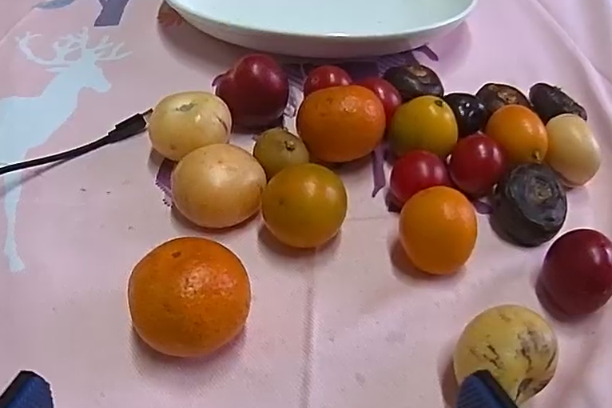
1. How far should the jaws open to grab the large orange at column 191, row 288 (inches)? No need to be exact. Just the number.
2
